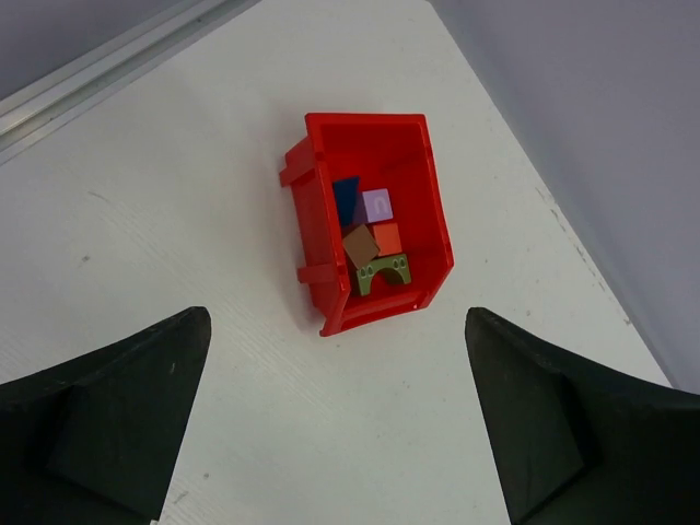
With x increasing to the right across the image, is the x-coordinate of the dark blue wedge near <346, 199> greater than that of the metal rail near <109, 71>?
A: no B: yes
B
Which way, right or left in the image, would the lilac block near <377, 205> be shoved if the metal rail near <109, 71> were pushed straight into it?
A: right B: left
A
